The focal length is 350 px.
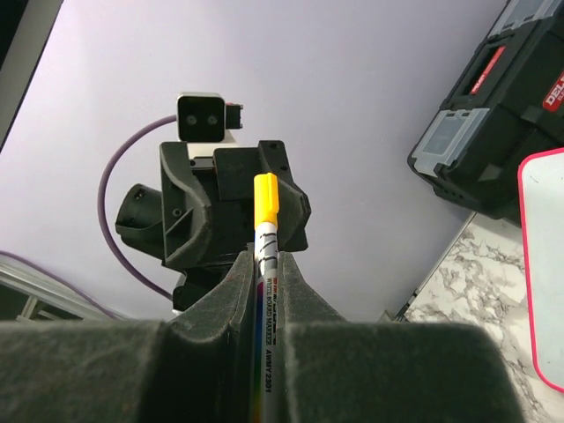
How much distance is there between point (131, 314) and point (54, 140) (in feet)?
1.34

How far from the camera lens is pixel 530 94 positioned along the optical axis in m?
0.51

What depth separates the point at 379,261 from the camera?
0.82 meters

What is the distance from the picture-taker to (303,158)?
0.73m

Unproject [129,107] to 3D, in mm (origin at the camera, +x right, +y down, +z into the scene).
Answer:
(-301, -208, 671)

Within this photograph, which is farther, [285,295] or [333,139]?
[333,139]

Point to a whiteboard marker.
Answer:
[267,291]

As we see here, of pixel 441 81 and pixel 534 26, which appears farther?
pixel 441 81

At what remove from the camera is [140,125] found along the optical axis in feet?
2.24

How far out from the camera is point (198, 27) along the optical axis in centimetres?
64.4

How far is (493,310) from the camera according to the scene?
592mm

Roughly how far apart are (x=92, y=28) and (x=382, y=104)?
57.5 cm

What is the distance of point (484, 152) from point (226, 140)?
416 mm

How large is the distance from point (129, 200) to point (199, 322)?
0.29 metres

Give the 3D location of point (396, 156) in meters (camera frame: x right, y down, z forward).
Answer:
(0.241, -0.123, 0.746)

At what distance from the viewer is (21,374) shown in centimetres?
3.2

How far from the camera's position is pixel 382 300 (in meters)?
0.85

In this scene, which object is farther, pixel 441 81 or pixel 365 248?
pixel 365 248
